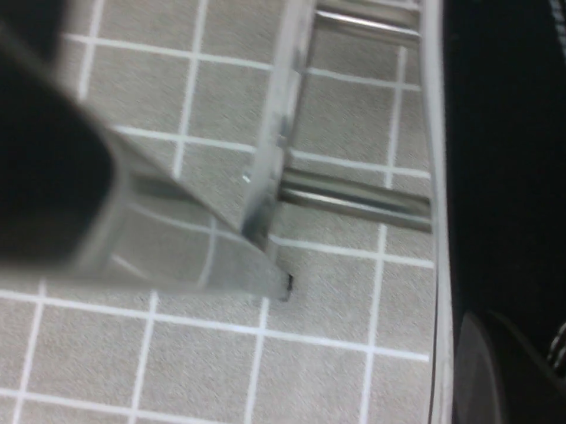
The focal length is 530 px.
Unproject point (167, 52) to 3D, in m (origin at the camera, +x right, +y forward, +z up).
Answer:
(-0.052, 0.245, 0.073)

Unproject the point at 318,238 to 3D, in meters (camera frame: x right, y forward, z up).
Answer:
(0.016, 0.231, -0.012)

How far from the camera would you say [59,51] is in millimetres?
245

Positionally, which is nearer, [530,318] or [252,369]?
[530,318]

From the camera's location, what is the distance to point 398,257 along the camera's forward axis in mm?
230

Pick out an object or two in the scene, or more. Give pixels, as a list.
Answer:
- black canvas [527, 165]
- rack leg [279, 136]

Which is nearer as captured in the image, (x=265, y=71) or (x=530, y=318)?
(x=530, y=318)

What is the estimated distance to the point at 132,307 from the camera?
0.740ft

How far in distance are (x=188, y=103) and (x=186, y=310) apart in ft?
0.30

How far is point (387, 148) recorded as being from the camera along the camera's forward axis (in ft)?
0.78

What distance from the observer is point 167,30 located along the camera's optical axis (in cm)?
24.6

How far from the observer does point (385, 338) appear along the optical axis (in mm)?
223

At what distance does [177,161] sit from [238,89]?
4.3 centimetres

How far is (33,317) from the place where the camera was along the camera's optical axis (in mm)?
224

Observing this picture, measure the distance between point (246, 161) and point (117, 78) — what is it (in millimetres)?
70

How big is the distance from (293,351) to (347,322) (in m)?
0.03

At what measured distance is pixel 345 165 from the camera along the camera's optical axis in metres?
0.24
